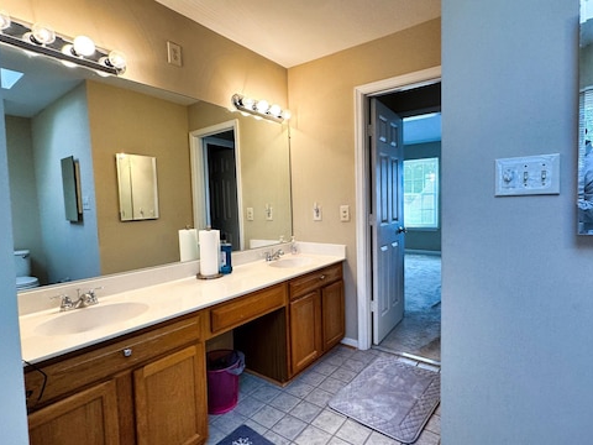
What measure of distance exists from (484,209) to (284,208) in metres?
1.91

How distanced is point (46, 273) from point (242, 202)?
1.32 meters

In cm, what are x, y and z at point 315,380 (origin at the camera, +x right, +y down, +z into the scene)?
(14, 112, 216)

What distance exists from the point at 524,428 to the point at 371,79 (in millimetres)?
2275

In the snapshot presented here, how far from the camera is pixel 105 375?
115 cm

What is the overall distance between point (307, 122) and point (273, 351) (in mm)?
1895

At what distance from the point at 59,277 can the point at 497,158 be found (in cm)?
194

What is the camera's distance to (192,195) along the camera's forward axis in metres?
2.07

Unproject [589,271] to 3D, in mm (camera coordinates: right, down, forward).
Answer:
(902, 150, 918)

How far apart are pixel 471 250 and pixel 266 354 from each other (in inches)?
63.1

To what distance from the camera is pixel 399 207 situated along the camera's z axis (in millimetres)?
3085

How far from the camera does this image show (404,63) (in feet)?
7.32

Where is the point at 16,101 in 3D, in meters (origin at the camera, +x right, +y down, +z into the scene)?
(-1.23, -0.53, 1.37)

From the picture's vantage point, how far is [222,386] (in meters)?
1.84

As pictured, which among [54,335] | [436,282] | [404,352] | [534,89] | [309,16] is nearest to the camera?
[534,89]

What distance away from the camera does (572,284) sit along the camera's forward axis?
942 mm

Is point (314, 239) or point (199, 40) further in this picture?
point (314, 239)

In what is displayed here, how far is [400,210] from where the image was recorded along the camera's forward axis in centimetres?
311

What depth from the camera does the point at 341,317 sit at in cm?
261

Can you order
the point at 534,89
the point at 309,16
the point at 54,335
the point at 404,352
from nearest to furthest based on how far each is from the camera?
the point at 534,89, the point at 54,335, the point at 309,16, the point at 404,352

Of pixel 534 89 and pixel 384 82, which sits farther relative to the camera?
pixel 384 82

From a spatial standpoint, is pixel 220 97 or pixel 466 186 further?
pixel 220 97

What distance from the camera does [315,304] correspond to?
229 centimetres
